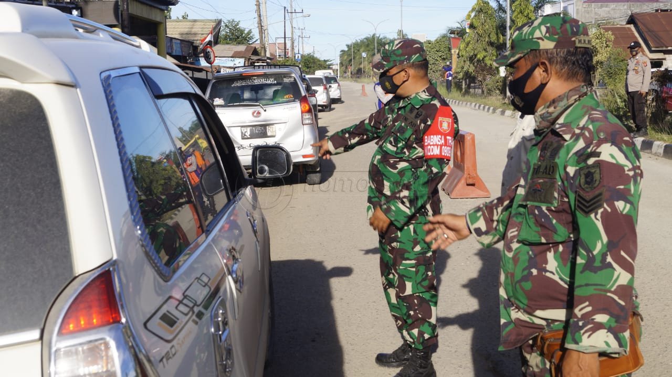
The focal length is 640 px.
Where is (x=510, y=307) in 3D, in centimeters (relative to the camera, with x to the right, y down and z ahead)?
(62, 43, 227)

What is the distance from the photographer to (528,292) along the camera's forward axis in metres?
2.16

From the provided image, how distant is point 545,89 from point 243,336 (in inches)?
54.5

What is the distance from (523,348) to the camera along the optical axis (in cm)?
228

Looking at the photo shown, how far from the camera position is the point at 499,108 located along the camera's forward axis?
24.3 m

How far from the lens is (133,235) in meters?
1.51

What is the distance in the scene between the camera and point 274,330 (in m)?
4.26

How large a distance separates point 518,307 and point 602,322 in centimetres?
38

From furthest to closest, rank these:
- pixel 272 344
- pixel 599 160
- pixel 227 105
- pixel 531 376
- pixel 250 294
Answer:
pixel 227 105
pixel 272 344
pixel 250 294
pixel 531 376
pixel 599 160

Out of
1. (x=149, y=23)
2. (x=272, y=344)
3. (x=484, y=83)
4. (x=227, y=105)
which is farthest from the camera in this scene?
(x=484, y=83)

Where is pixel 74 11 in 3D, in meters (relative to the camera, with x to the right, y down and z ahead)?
(-2.05, -1.38, 4.97)

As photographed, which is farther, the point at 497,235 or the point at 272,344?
the point at 272,344

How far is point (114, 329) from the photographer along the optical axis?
1308 millimetres

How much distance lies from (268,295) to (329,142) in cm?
110

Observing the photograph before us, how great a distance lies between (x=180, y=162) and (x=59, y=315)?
1060mm

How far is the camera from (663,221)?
7.08 metres

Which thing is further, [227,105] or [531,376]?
[227,105]

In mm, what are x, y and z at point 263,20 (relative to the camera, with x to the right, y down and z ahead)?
(-4953, -11563, 43594)

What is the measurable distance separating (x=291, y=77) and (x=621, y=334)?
8.74 meters

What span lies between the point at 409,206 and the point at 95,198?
2336 mm

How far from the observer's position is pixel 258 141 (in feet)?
31.9

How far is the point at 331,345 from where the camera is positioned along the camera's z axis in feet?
14.1

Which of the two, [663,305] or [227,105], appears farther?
[227,105]
